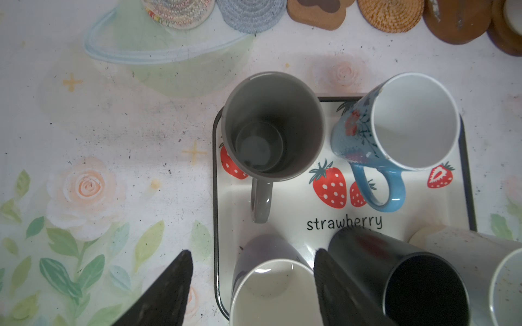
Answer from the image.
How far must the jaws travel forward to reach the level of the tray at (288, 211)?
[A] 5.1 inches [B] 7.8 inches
A
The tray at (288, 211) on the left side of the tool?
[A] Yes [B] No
B
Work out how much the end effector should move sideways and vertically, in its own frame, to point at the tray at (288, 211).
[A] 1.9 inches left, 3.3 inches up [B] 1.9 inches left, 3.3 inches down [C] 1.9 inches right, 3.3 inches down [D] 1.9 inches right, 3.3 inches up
C
